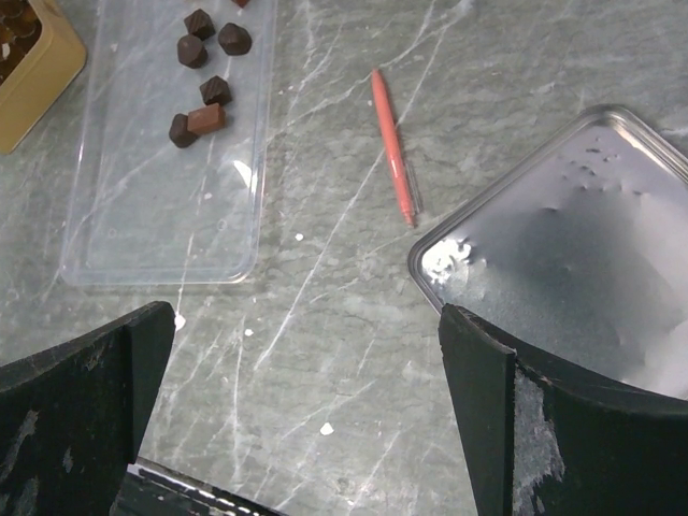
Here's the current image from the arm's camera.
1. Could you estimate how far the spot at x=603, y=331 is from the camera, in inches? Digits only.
12.2
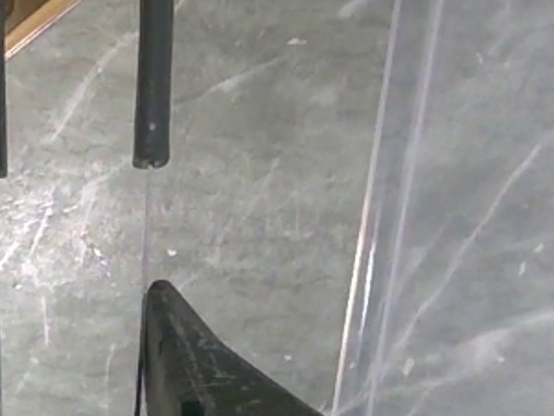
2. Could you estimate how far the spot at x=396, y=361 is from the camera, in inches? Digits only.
12.0
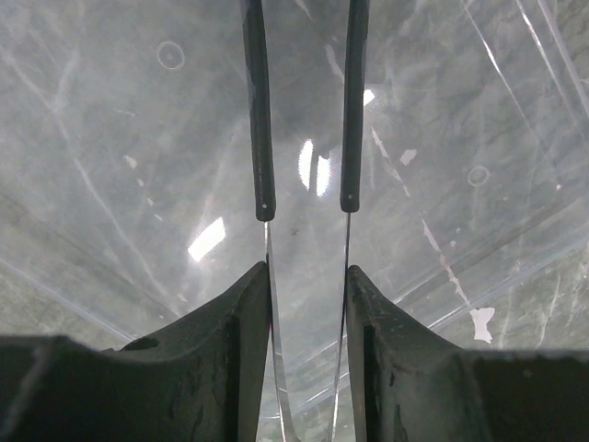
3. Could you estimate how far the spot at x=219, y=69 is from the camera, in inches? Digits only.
6.6
